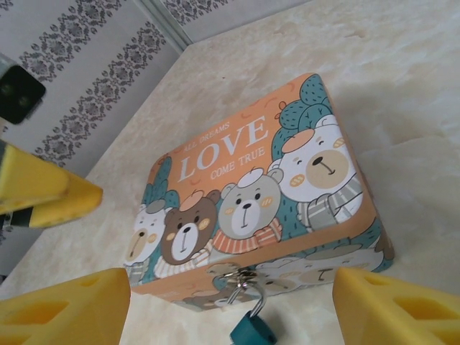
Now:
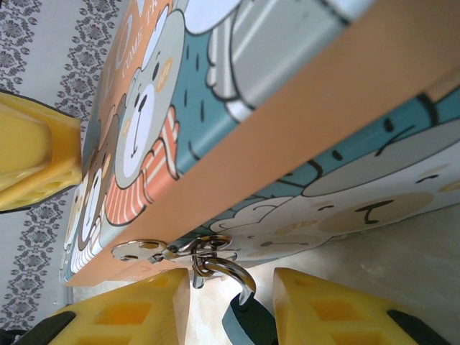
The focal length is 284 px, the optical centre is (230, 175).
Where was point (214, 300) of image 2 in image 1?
[214, 326]
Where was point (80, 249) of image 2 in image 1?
[176, 265]
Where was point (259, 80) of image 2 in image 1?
[326, 222]
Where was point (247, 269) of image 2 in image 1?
[245, 304]
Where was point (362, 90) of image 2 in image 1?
[347, 230]
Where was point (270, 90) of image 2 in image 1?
[328, 225]
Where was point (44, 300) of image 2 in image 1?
out of view
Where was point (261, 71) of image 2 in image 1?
[327, 220]
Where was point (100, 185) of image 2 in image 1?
[201, 232]
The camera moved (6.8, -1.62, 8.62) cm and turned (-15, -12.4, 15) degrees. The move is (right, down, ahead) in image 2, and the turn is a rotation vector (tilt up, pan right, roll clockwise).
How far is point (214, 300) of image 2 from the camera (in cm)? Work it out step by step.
Match in image 1: (214, 326)
Lens distortion: small
With the camera's turn undone = (214, 326) rotated by (15, 12.4, -15) degrees = (302, 235)
Disparity in x = 302 - 214 = 88 px
Pixels from centre = 302 - 230 = 72 px
Depth = (focal length * move right - pixels from centre * move ahead) / disparity = (284 * 6.8 - 72 * 8.62) / 88 = (1931.2 - 620.64) / 88 = 1310.56 / 88 = 14.9 cm
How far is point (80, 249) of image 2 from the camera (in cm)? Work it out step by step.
Match in image 1: (176, 265)
Lens distortion: small
With the camera's turn undone = (176, 265) rotated by (15, 12.4, -15) degrees = (253, 190)
Disparity in x = 253 - 80 = 173 px
Pixels from centre = 253 - 230 = 23 px
Depth = (focal length * move right - pixels from centre * move ahead) / disparity = (284 * 6.8 - 23 * 8.62) / 173 = (1931.2 - 198.26) / 173 = 1732.94 / 173 = 10.0 cm
